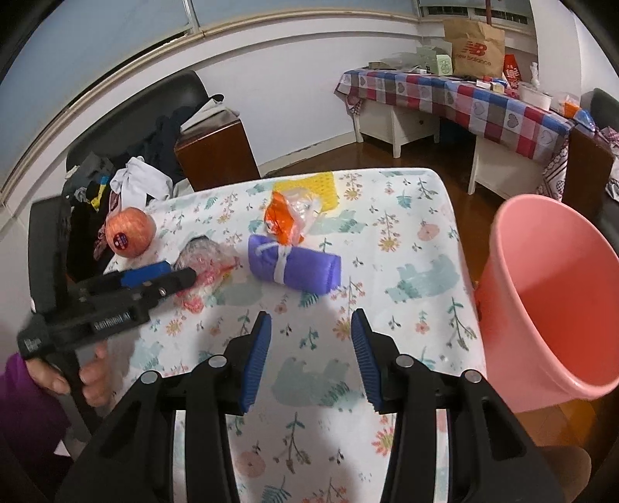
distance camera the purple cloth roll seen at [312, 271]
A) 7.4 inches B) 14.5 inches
A
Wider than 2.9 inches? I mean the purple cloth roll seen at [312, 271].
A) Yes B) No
B
